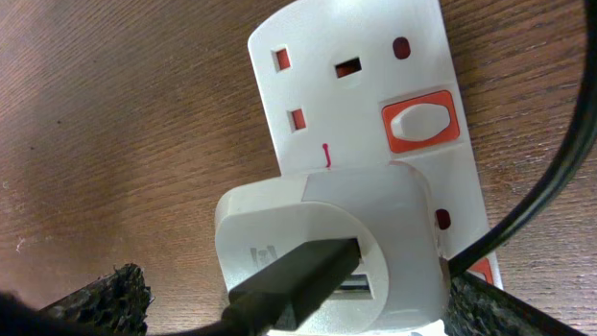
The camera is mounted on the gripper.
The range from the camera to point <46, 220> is 24.9 centimetres.
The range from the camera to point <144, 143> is 18.7 centimetres.
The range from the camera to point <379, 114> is 10.0 centimetres.
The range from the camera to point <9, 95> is 24.5 centimetres.
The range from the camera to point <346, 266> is 6.7 centimetres.
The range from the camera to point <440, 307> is 7.4 centimetres.
